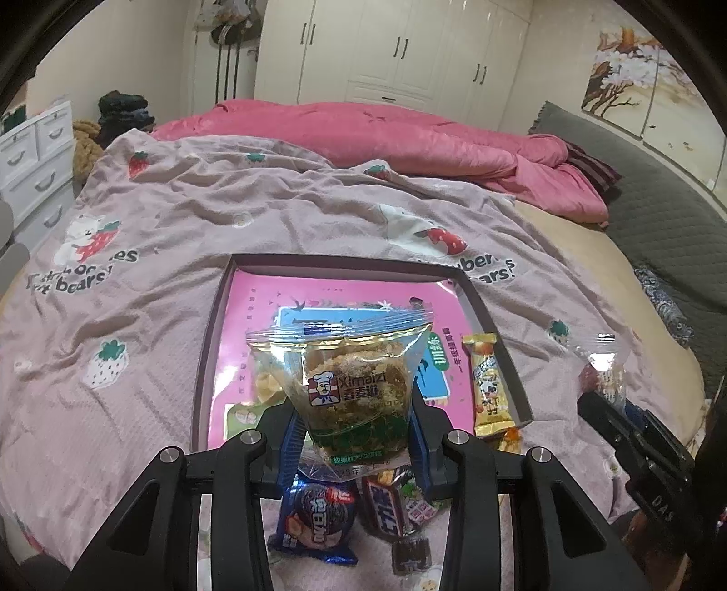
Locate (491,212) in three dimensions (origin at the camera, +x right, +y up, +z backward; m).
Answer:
(0.301, 0.223, -0.552)

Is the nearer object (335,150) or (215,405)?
(215,405)

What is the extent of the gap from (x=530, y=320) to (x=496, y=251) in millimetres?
149

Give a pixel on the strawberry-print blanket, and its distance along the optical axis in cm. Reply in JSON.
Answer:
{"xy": [182, 218], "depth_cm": 34.9}

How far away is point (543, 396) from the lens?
26.7 centimetres

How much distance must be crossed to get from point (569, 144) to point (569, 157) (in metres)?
0.118

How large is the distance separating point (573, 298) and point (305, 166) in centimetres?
59.7

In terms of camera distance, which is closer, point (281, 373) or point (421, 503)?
point (281, 373)

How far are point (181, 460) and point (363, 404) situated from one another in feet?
0.199

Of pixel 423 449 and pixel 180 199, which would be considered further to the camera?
pixel 180 199

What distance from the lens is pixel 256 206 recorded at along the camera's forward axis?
1.348 ft

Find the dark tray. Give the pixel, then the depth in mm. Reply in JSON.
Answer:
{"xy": [346, 266], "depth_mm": 343}

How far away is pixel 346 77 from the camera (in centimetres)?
179.7

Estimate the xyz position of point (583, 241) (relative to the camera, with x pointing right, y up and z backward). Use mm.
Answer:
(818, 253, -749)

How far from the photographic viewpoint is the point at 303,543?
14.0 centimetres

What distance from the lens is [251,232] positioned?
0.374m

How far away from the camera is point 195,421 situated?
0.173 metres

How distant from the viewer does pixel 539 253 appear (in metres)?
0.483

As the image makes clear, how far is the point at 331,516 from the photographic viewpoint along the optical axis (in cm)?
15.8
